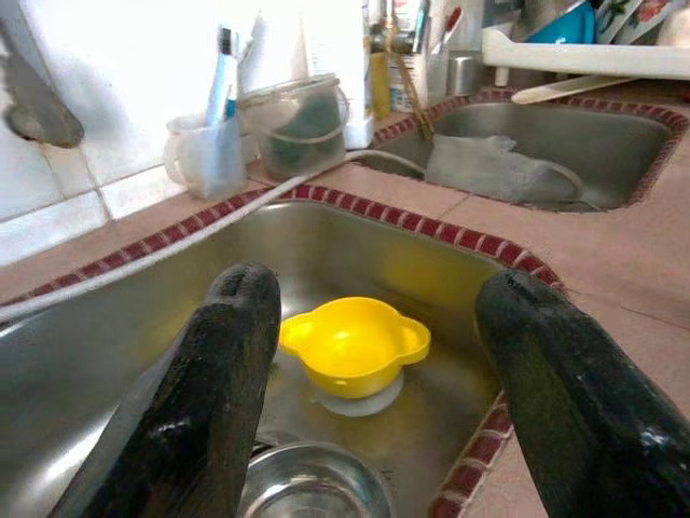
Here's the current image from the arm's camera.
The camera sees the yellow bowl at (354,342) at a depth of 42.5 centimeters.
The yellow bowl at (354,342) has a width of 10.5 centimeters.
